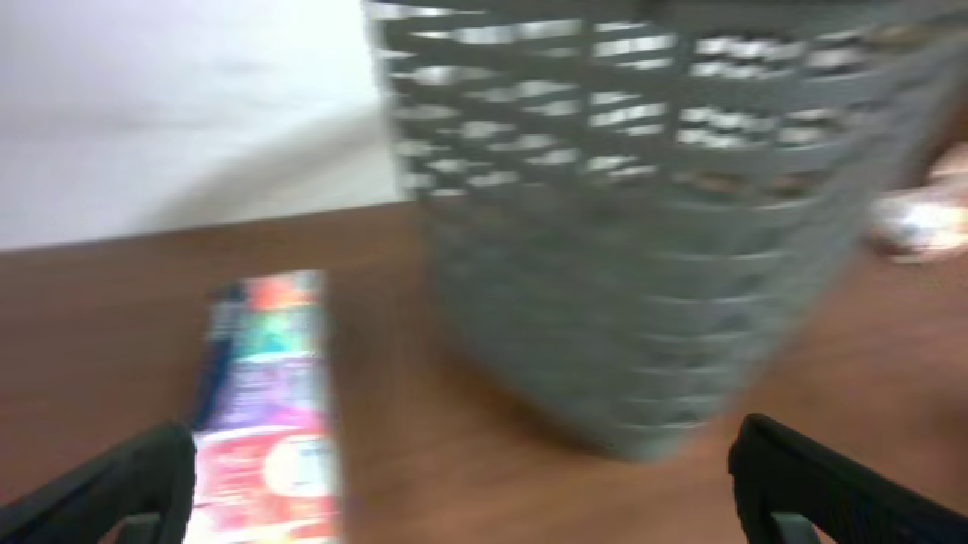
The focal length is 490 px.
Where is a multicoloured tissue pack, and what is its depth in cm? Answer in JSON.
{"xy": [266, 469], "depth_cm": 22.7}
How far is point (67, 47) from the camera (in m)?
0.442
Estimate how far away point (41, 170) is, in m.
0.484
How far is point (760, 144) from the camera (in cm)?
16.6
